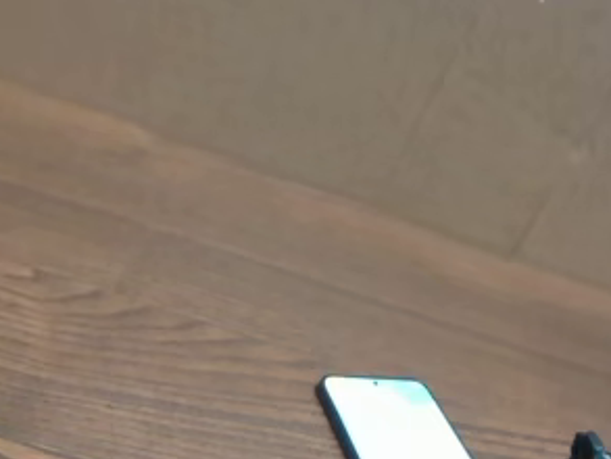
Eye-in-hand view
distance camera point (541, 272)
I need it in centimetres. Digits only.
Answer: 67.9
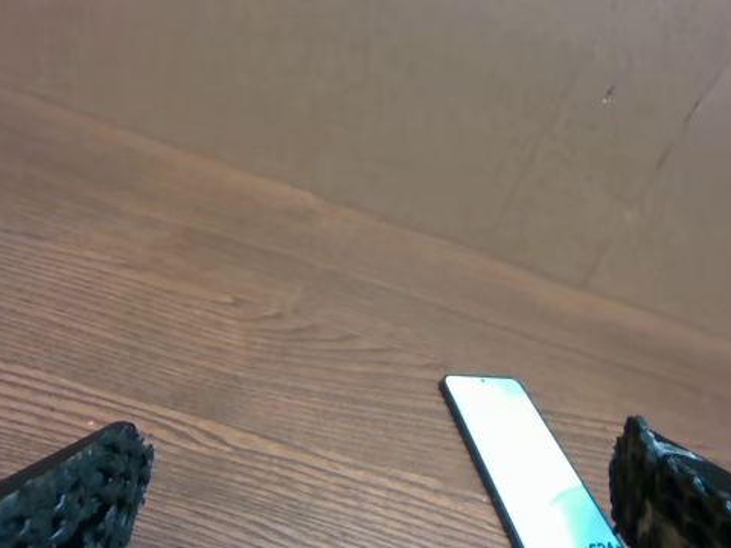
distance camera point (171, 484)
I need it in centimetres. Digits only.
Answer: 25.6
